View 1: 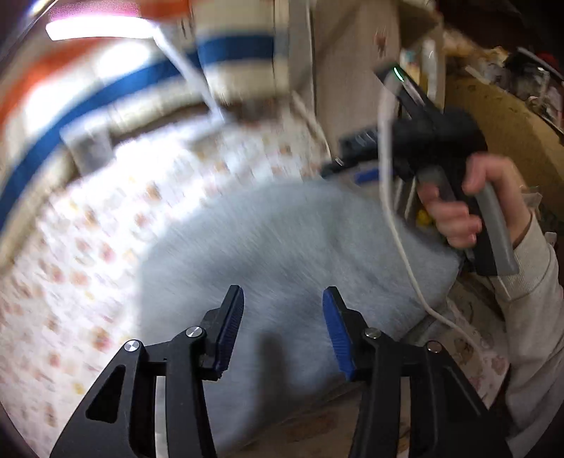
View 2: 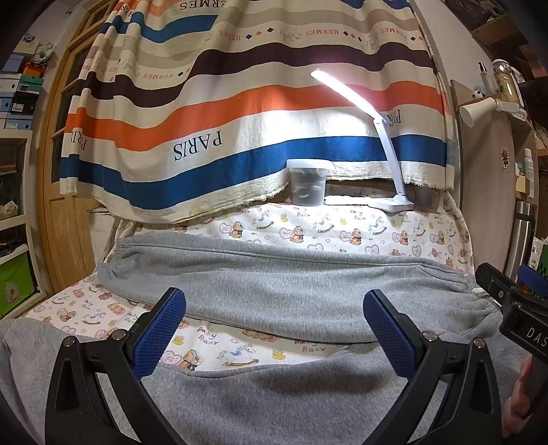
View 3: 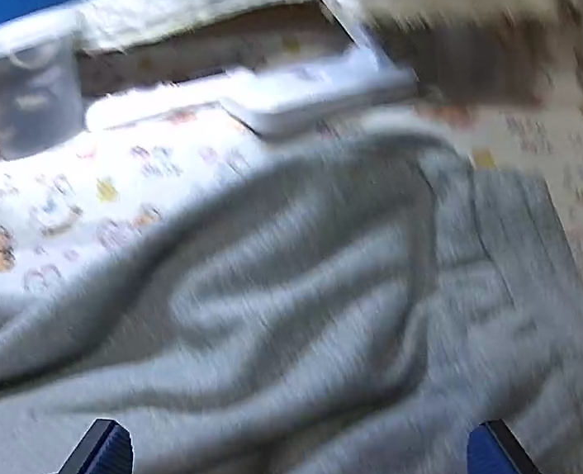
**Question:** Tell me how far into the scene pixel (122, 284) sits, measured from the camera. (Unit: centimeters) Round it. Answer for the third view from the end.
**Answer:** Looks like 26 cm.

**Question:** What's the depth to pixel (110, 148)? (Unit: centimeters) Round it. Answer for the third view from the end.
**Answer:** Roughly 29 cm from the viewpoint.

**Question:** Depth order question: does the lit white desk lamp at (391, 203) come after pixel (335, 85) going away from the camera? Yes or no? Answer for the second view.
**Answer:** Yes

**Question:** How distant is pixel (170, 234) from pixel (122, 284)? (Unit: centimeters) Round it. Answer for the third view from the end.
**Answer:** I get 15 cm.

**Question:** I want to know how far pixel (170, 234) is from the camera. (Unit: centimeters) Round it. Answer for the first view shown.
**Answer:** It's about 21 cm away.

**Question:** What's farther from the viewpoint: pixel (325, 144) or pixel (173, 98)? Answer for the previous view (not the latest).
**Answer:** The more distant is pixel (325, 144).

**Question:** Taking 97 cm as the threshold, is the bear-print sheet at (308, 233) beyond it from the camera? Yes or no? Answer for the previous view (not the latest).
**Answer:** No

